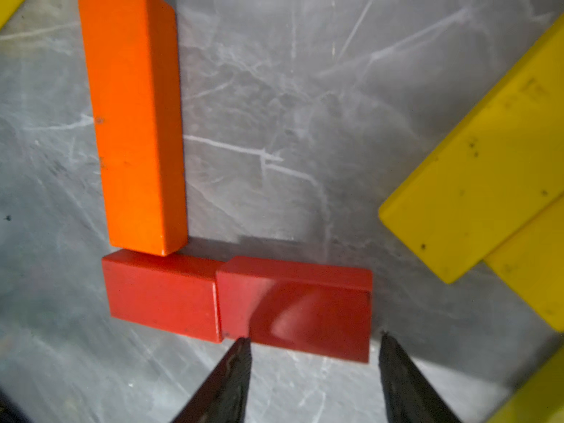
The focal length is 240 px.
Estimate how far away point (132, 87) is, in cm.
8.8
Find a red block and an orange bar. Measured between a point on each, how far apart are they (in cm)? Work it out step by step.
Red block: at (293, 305), depth ≈ 9.2 cm
Orange bar: at (129, 30), depth ≈ 8.4 cm
Difference in the image plane ≈ 10.7 cm
Depth difference = 9.2 - 8.4 = 0.8 cm
Distance = sqrt(difference in the image plane^2 + depth difference^2) = sqrt(10.7^2 + 0.8^2) = 10.7 cm
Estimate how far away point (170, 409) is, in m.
0.14
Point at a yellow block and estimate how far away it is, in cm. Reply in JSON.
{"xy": [563, 109], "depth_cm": 6.2}
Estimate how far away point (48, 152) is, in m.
0.12
